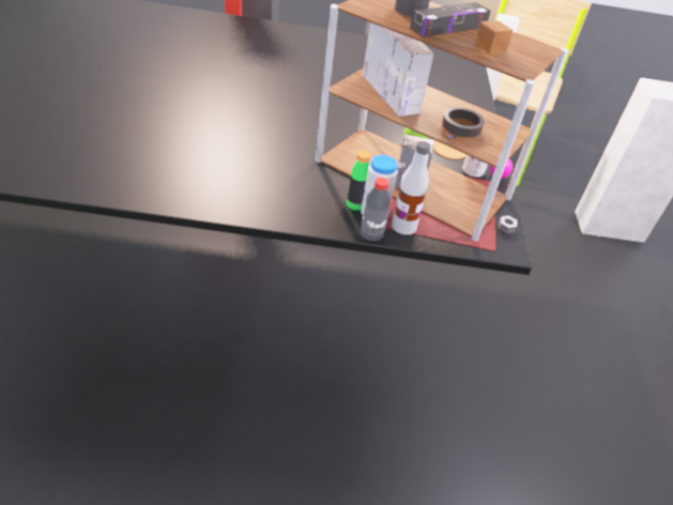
(1) Where along the depth axis is the box near (x=397, y=69), counting from the camera? Use cm. Round it.
Solution: From the viewpoint of this photo, the box near (x=397, y=69) is 131 cm away.
(2) What distance is there between the spot at (x=489, y=122) and the spot at (x=227, y=155)? Use cm. Round it.
Solution: Going straight from the spot at (x=489, y=122) to the spot at (x=227, y=155) covers 67 cm.
(3) For the log: distance between the bottle near (x=376, y=211) and the spot at (x=19, y=282)? Use cm. Round it.
Solution: Taking depth into account, the bottle near (x=376, y=211) and the spot at (x=19, y=282) are 160 cm apart.
(4) Is the distance from the camera to the spot at (x=350, y=115) greater than the distance to the bottle near (x=376, y=211)?
Solution: Yep.
(5) Please determine how far apart the spot at (x=350, y=115) and the box near (x=397, y=69) are. Use cm. Round it.
Solution: The direct distance between the spot at (x=350, y=115) and the box near (x=397, y=69) works out to 44 cm.
(6) Seen from the camera, which is farther off, the spot at (x=227, y=155) or the spot at (x=372, y=17)?
Solution: Given the spot at (x=227, y=155) and the spot at (x=372, y=17), the farther one from the lens is the spot at (x=227, y=155).
